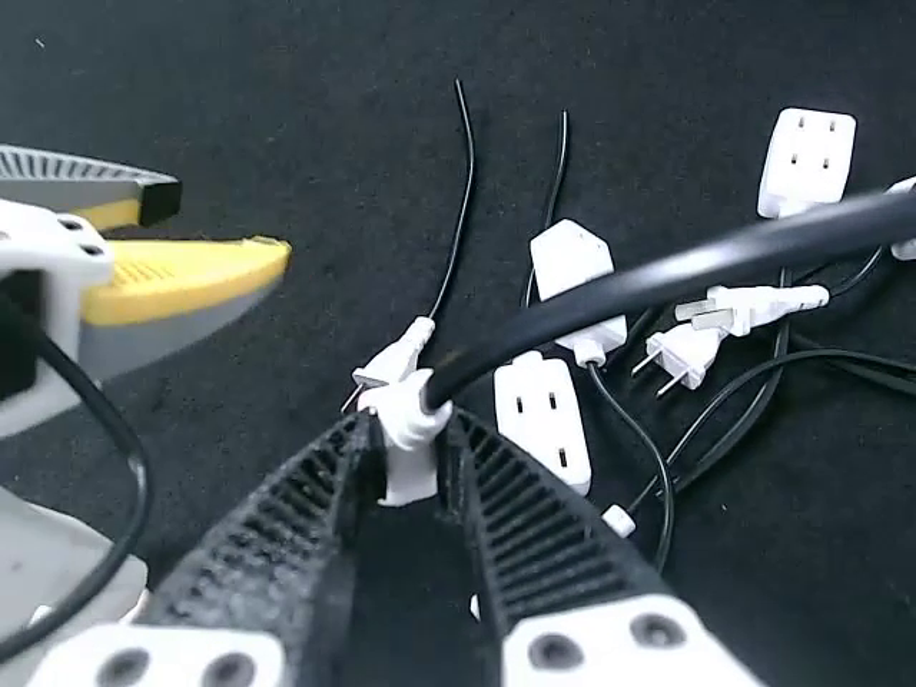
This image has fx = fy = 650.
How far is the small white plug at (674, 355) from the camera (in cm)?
23.0
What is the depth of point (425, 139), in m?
0.319
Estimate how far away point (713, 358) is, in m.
0.236
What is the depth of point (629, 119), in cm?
30.6
